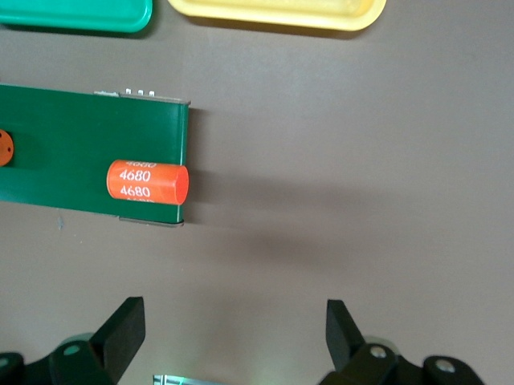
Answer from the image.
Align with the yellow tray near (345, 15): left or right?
Right

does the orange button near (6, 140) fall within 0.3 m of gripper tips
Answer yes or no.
No

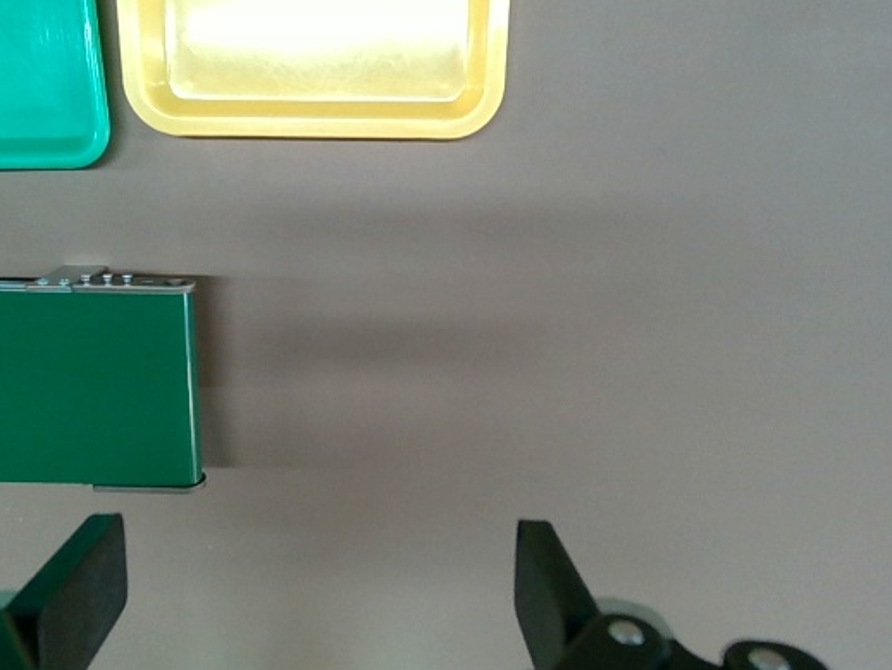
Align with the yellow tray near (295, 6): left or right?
Left

